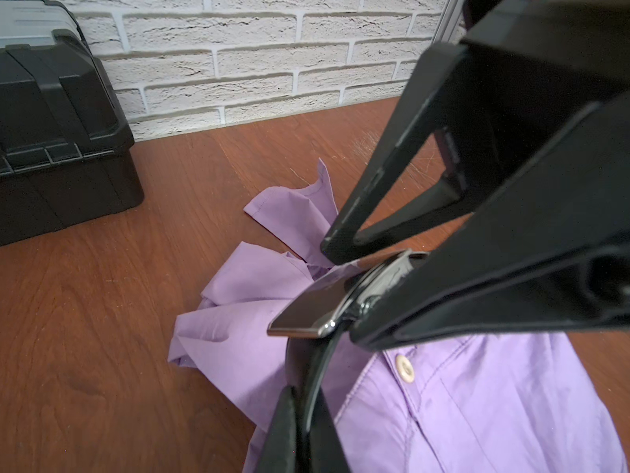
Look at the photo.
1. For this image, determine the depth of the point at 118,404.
23.5 centimeters from the camera.
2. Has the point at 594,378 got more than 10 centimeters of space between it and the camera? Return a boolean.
True
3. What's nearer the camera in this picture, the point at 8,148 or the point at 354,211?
The point at 354,211 is nearer the lens.
